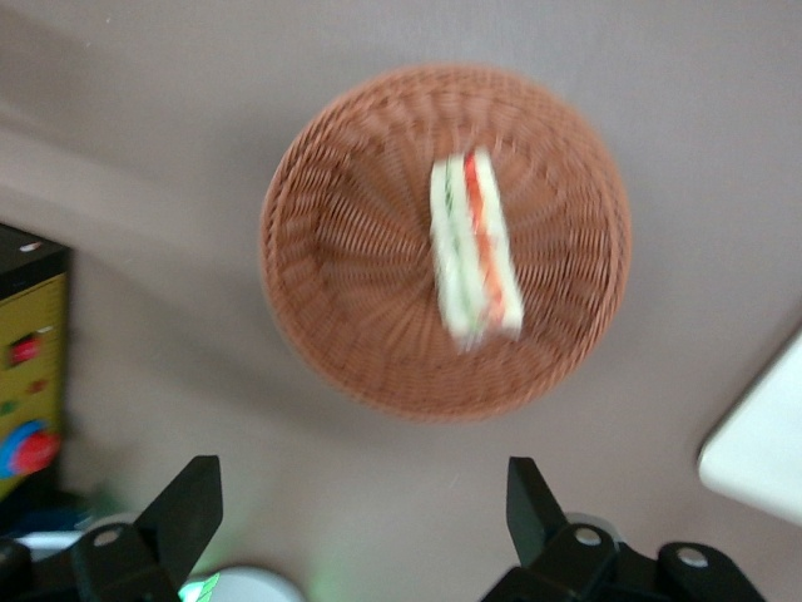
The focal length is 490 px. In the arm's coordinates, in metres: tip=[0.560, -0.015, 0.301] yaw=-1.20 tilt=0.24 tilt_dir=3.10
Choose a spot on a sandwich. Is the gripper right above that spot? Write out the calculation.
Sandwich: pixel (475, 248)
Where the gripper would land: (419, 245)
Error right in the image ≈ 0.044 m
Error up in the image ≈ 0.018 m
Image right, in the arm's axes = (cos(yaw), sin(yaw)) = (cos(-1.20), sin(-1.20)) = (0.362, -0.932)
Image up, in the arm's axes = (-sin(yaw), cos(yaw)) = (0.932, 0.362)
Move = error right · image right + error up · image up = 0.044 · (0.362, -0.932) + 0.018 · (0.932, 0.362) = (0.033, -0.034) m
New position = tip + move = (0.560, -0.015) + (0.033, -0.034) = (0.593, -0.049) m
Length of the move = √(0.033² + (-0.034)²) = 0.047 m
Lined up (within 0.02 m)? 0.047 ≥ 0.02, so no
